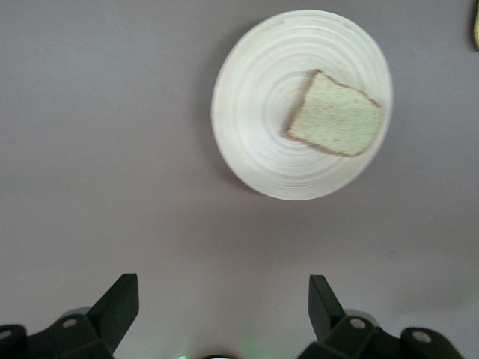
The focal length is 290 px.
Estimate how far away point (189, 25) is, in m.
0.443
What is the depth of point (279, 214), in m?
0.570
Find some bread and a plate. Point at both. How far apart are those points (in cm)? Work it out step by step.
Bread: at (337, 119), depth ≈ 49.0 cm
Plate: at (265, 72), depth ≈ 46.6 cm
Offset across the image ≈ 14.2 cm
Depth offset = 49.0 - 46.6 = 2.4 cm
Straight-line distance = sqrt(offset across the image^2 + depth offset^2) = sqrt(14.2^2 + 2.4^2) = 14.4 cm
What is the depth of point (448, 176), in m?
0.599
